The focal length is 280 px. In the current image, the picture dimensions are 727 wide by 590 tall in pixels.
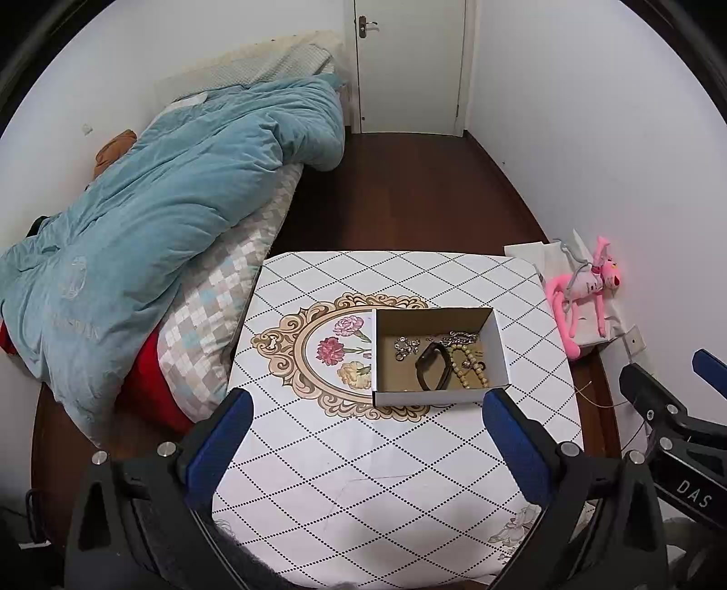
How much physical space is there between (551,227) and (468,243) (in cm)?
42.5

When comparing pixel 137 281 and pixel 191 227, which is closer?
pixel 137 281

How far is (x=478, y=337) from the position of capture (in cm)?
42.4

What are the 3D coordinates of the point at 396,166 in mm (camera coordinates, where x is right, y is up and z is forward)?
(194, 910, 1609)

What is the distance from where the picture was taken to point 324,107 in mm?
1060

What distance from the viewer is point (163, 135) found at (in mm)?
1041

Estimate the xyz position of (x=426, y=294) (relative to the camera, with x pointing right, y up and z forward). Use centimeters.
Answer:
(10.5, 2.4, 47.9)

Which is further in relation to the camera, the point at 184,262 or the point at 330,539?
the point at 184,262

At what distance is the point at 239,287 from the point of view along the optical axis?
0.498m

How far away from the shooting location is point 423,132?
77.04 inches

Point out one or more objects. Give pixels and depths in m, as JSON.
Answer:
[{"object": "table", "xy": [409, 476], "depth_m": 0.315}]

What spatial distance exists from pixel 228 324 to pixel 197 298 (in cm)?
7.8

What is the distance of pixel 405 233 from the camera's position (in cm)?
123.7

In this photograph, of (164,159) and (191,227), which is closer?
(191,227)

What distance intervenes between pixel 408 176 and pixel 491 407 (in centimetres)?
166.7

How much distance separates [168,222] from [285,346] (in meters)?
0.306

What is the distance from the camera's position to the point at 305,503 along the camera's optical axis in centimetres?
29.4

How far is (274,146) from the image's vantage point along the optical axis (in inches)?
23.02
